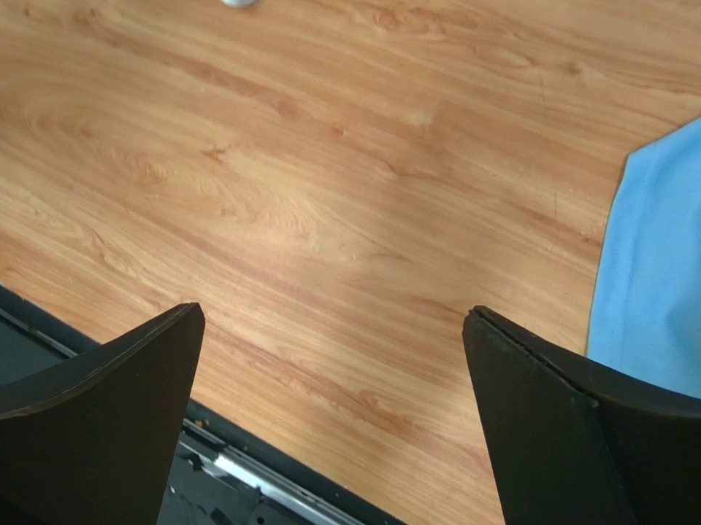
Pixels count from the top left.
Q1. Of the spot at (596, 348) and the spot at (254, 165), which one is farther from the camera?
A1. the spot at (254, 165)

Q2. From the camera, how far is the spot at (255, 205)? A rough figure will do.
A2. roughly 40 cm

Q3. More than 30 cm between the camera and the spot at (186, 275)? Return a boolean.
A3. true

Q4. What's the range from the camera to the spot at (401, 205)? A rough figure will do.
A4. roughly 38 cm

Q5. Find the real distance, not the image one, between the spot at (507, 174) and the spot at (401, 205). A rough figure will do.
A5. roughly 8 cm

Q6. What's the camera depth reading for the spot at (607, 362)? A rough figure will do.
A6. roughly 34 cm

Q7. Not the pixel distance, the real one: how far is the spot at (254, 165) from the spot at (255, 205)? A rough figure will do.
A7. roughly 3 cm

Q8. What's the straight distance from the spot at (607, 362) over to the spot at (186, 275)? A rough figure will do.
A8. roughly 34 cm

